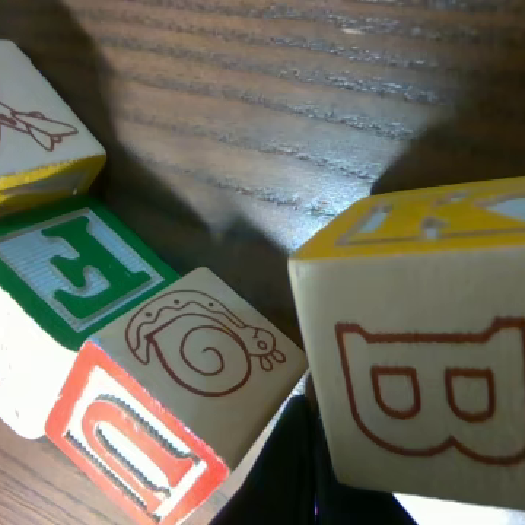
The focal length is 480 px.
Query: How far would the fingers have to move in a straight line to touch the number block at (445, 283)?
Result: Around 62 mm, I'd say.
